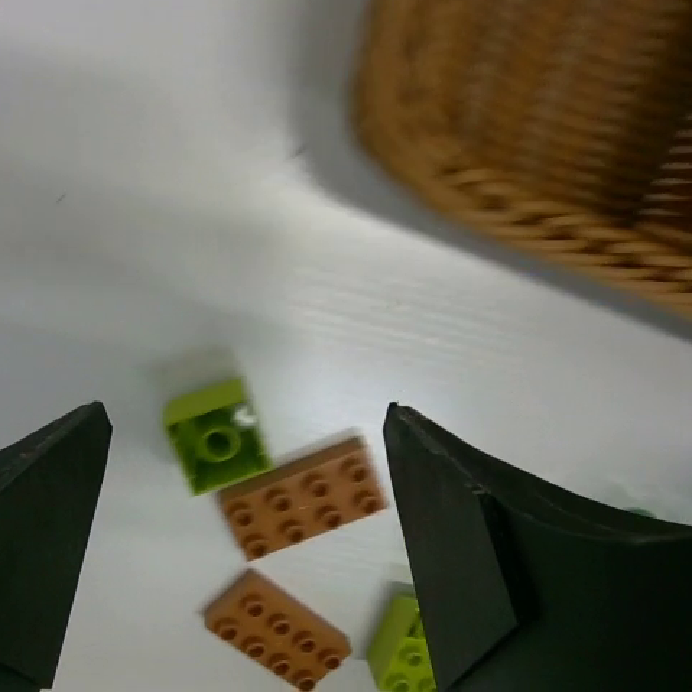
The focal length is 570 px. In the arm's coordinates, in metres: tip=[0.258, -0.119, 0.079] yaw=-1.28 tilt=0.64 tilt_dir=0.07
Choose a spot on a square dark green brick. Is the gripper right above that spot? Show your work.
Square dark green brick: pixel (211, 424)
Where the gripper would land: (222, 353)
Gap right in the image ~ -0.006 m
Gap up in the image ~ -0.021 m
Image right, in the arm's axes = (cos(yaw), sin(yaw)) = (cos(-1.28), sin(-1.28)) = (0.287, -0.958)
Image up, in the arm's axes = (-sin(yaw), cos(yaw)) = (0.958, 0.287)
Move = gap right * image right + gap up * image up = -0.006 * (0.287, -0.958) + (-0.021) * (0.958, 0.287) = (-0.022, 0.000) m
Goal = tip + move = (0.258, -0.119) + (-0.022, 0.000) = (0.236, -0.119) m
Distance to move = sqrt((-0.022)**2 + 0.000**2) = 0.022 m
Lined up (within 0.02 m)? 0.022 >= 0.02, so no
